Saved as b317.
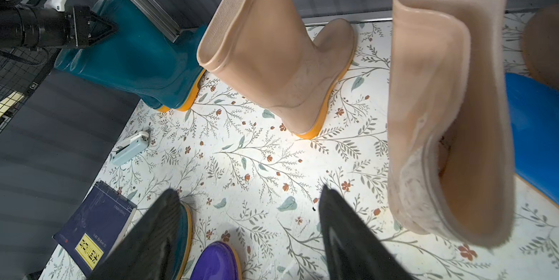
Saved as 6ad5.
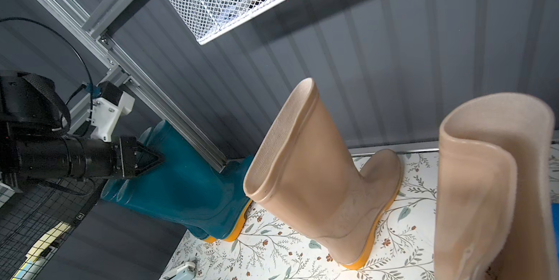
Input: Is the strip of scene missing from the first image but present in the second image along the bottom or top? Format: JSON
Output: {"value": "top"}
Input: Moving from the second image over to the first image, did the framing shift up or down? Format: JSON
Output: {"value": "down"}
